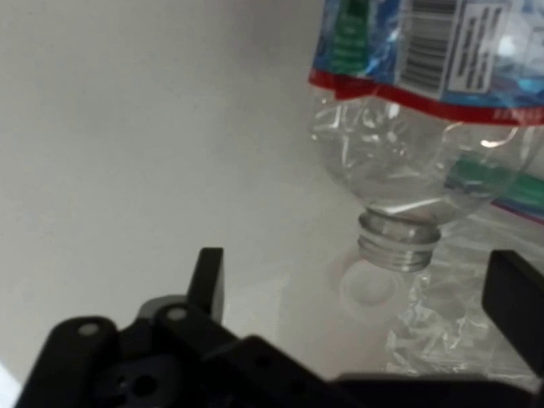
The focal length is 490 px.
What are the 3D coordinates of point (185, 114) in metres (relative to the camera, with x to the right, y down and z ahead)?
(-0.034, -0.035, 0.192)

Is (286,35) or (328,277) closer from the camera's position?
(286,35)

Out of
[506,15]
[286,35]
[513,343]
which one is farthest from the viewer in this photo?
[286,35]

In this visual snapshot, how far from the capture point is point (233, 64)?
0.184 metres

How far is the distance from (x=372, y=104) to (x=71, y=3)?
117 millimetres

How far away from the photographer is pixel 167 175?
20.2 centimetres

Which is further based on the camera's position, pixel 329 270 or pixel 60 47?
pixel 329 270

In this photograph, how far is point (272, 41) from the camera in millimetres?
180

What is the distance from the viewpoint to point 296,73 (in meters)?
0.184

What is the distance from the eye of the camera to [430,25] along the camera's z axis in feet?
0.395

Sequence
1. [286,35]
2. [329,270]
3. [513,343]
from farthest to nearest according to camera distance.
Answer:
[329,270]
[286,35]
[513,343]

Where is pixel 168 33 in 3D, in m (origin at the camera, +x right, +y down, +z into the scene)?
(-0.038, -0.063, 0.181)

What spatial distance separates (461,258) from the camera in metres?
0.204

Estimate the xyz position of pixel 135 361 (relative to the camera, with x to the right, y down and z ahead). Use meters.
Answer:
(-0.031, 0.036, 0.110)

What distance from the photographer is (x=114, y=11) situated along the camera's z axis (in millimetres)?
179

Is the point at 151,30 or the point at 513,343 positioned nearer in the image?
the point at 513,343

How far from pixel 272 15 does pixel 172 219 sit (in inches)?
3.60

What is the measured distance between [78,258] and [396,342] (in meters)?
0.150

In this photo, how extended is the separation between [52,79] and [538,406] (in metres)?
0.187

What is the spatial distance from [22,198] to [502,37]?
0.190m

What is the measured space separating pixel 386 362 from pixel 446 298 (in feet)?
0.143

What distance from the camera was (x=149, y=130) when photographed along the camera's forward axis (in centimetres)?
19.5

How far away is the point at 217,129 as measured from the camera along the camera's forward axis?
19.4 centimetres
